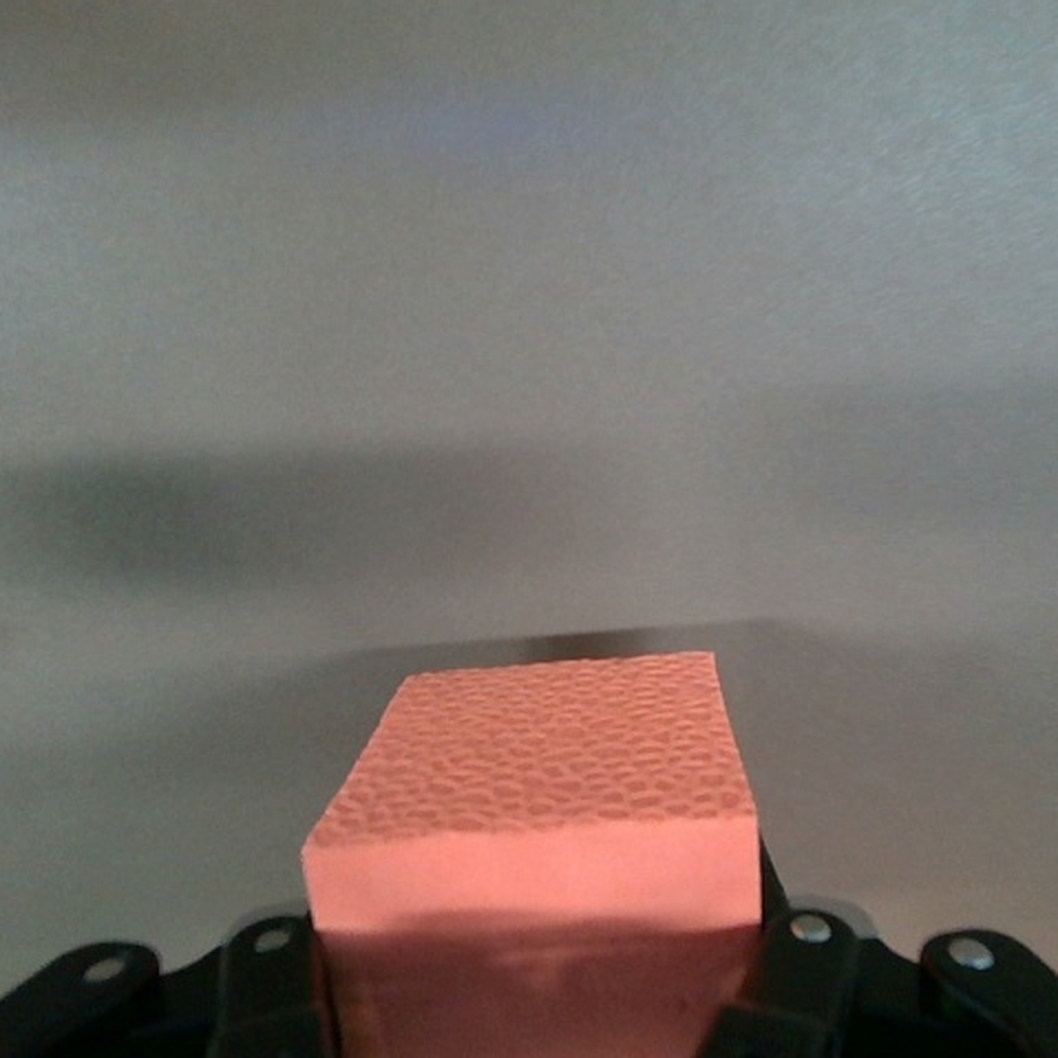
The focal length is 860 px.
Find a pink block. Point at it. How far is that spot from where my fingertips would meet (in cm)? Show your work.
Where the fingertips would meet: pixel (565, 842), depth: about 16.4 cm
Pink block: pixel (531, 864), depth: about 10.7 cm
Forward = object depth - fingertip depth = 10.7 - 16.4 = -5.7 cm
Right of the fingertips: about 0.0 cm
Down from the fingertips: about -1.8 cm
Straight-line distance = sqrt(forward^2 + right^2 + down^2) = sqrt((-5.7)^2 + 0.0^2 + (-1.8)^2) = 6.0 cm
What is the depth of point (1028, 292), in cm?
18.2
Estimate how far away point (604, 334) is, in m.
0.186
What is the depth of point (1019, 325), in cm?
18.4
